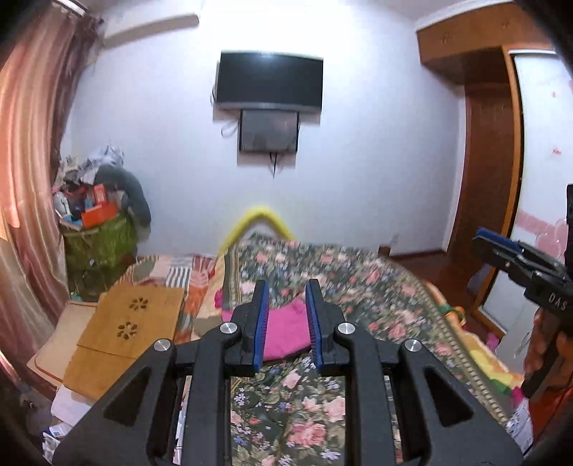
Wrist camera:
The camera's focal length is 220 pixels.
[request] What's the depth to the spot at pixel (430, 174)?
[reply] The spot at pixel (430, 174) sits about 71.9 inches away.
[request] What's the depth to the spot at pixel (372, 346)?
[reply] The spot at pixel (372, 346) sits about 2.5 inches away.
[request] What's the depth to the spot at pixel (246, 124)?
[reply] The spot at pixel (246, 124) sits about 51.9 inches away.
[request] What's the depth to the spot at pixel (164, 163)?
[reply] The spot at pixel (164, 163) sits about 53.4 inches away.
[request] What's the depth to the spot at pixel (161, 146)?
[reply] The spot at pixel (161, 146) sits about 51.4 inches away.
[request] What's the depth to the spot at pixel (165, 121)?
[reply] The spot at pixel (165, 121) sits about 49.3 inches away.
